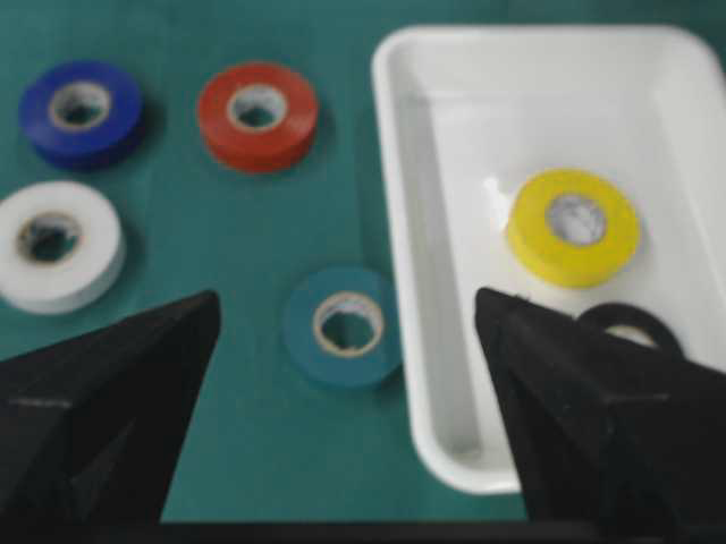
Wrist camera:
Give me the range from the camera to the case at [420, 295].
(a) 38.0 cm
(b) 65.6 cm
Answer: (a) 38.0 cm
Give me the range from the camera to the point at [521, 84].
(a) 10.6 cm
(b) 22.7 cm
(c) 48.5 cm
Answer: (c) 48.5 cm
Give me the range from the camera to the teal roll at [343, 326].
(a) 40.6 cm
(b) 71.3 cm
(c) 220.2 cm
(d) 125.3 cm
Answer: (a) 40.6 cm
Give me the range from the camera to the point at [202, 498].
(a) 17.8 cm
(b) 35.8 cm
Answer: (b) 35.8 cm
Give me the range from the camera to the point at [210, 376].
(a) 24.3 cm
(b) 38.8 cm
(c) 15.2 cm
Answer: (b) 38.8 cm
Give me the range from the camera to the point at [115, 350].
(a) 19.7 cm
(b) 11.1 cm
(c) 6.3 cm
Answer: (b) 11.1 cm
